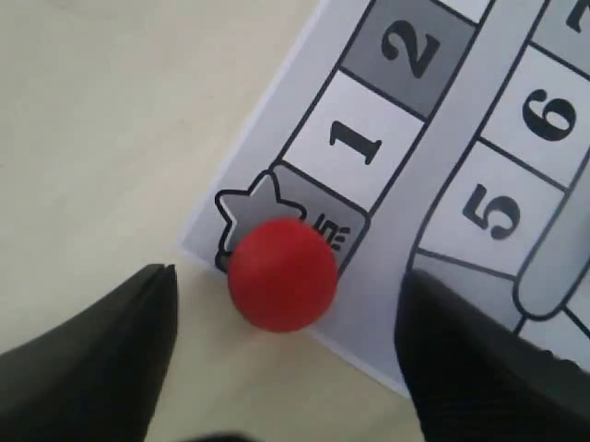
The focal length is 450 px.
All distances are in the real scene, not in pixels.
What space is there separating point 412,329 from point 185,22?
0.155 metres

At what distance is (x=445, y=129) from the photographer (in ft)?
0.636

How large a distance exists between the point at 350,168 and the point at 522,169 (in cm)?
7.2

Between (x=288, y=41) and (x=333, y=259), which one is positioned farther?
(x=288, y=41)

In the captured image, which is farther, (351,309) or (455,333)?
(351,309)

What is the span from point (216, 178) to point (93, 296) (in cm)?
7.0

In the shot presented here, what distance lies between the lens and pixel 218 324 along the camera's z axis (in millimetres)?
190

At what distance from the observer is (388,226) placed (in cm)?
19.2

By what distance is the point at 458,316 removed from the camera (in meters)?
0.090

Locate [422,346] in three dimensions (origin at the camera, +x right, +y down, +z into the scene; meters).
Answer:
(0.029, 0.033, 0.102)

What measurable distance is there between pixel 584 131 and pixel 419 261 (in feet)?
0.294

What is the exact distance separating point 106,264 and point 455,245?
0.482ft

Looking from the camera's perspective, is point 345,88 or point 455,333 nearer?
point 455,333

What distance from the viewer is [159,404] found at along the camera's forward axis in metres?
0.189

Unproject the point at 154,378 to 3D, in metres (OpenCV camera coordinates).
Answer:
(-0.032, 0.041, 0.104)

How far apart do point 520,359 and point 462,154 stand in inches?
5.20

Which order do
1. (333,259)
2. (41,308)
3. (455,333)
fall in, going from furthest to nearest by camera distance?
(41,308) > (333,259) > (455,333)

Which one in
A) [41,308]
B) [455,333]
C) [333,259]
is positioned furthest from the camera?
[41,308]

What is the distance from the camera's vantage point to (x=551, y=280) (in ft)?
0.631

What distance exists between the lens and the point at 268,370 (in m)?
0.190

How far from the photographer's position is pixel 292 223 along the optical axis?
5.44 inches

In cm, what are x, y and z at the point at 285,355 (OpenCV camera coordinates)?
(-0.3, 6.5, 19.0)

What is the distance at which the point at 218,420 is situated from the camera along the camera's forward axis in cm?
18.9
